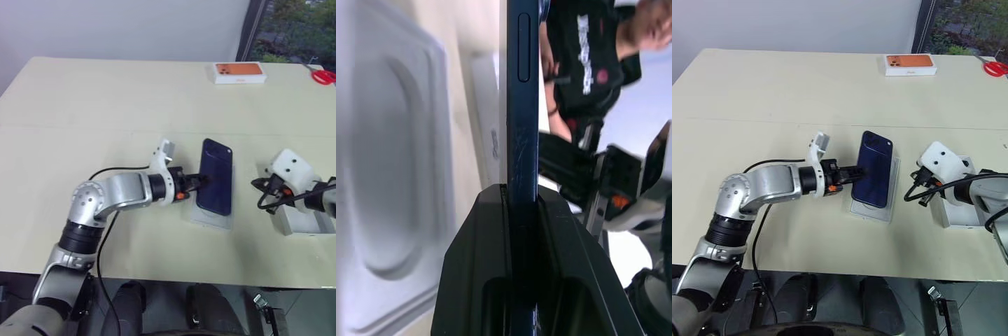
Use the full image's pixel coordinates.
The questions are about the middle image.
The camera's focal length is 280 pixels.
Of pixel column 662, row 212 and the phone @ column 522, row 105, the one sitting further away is pixel column 662, row 212.
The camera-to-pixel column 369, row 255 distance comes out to 144 millimeters.
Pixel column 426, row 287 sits 186 millimeters from the camera.
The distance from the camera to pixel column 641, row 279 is 275 millimeters.
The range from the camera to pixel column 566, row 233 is 67 millimeters.
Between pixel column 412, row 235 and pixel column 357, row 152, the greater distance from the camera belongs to pixel column 412, row 235.
